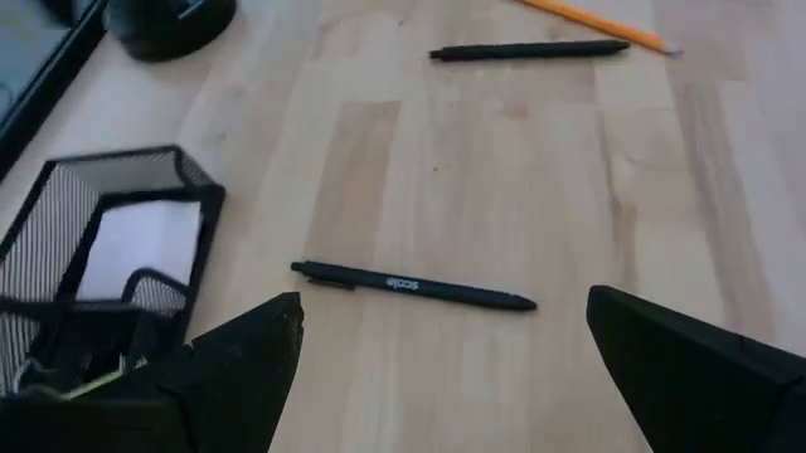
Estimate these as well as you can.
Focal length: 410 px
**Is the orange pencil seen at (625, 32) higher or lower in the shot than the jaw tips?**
Higher

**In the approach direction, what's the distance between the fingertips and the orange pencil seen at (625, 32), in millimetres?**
235 mm

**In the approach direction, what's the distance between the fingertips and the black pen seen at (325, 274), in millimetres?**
126 mm

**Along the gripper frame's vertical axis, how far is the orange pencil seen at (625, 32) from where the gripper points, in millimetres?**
Up: 92 mm

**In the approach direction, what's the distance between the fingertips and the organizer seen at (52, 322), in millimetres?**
99 mm

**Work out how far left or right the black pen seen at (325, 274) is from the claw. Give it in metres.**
Left: 0.059 m

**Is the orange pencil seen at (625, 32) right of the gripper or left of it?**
Right

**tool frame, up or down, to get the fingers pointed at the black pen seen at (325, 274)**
Down

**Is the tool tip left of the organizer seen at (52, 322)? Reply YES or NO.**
NO

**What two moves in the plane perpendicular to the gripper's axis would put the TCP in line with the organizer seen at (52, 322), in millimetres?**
Left: 211 mm, down: 71 mm

